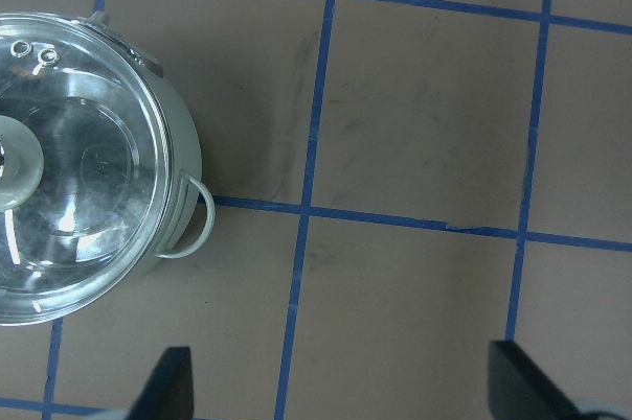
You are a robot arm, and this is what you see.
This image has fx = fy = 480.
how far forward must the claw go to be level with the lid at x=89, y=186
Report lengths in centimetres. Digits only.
29.4
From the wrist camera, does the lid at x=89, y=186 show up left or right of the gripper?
left
